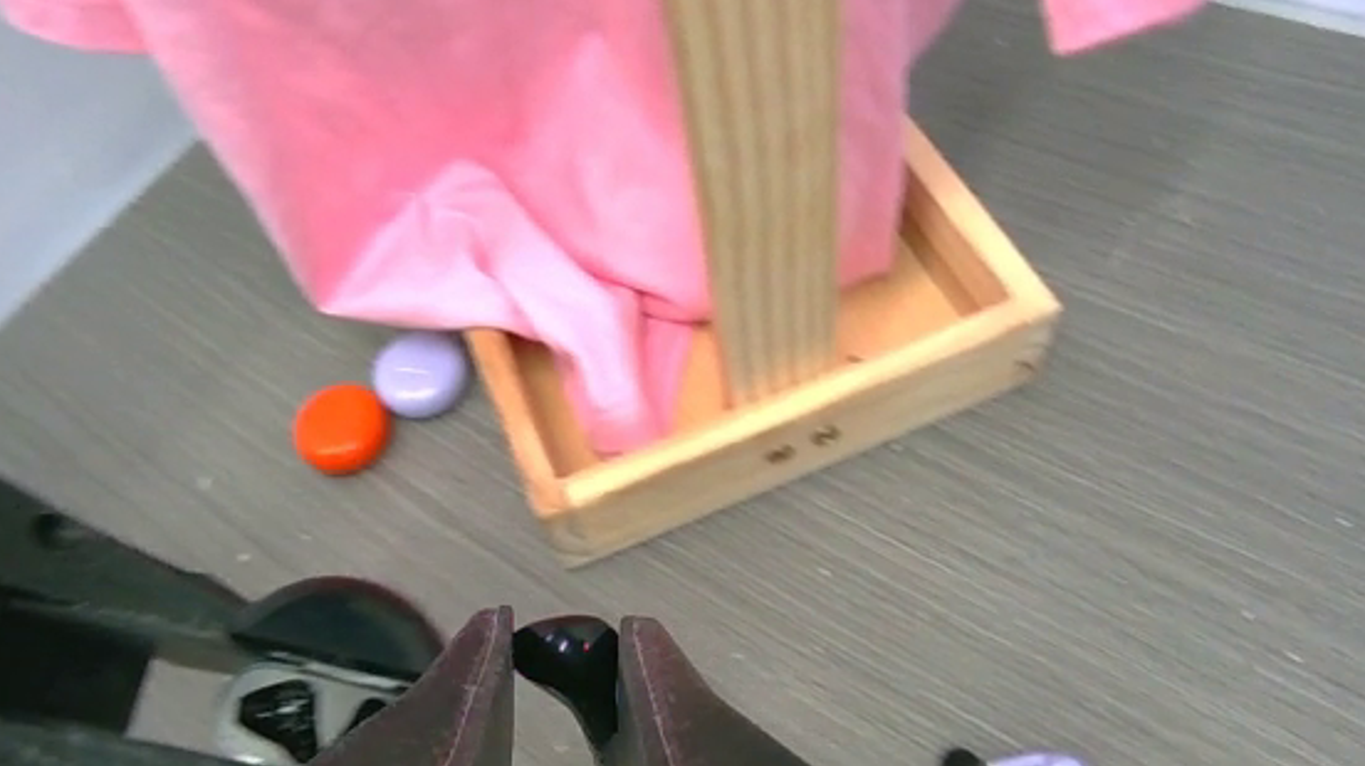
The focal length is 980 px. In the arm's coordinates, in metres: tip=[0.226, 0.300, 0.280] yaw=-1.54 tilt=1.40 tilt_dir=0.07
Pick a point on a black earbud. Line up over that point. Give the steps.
Black earbud: pixel (565, 653)
Going straight down, the gripper lands at: (566, 636)
Error right in the image ~ 0.002 m
Error up in the image ~ -0.007 m
Image right, in the arm's axes = (cos(yaw), sin(yaw)) = (cos(-1.54), sin(-1.54)) = (0.031, -1.000)
Image up, in the arm's axes = (-sin(yaw), cos(yaw)) = (1.000, 0.031)
Move = error right * image right + error up * image up = 0.002 * (0.031, -1.000) + (-0.007) * (1.000, 0.031) = (-0.007, -0.002) m
New position = tip + move = (0.226, 0.300) + (-0.007, -0.002) = (0.219, 0.298) m
Length of the move = sqrt((-0.007)**2 + (-0.002)**2) = 0.007 m
Already lined up (within 0.02 m)? 0.007 < 0.02, so yes
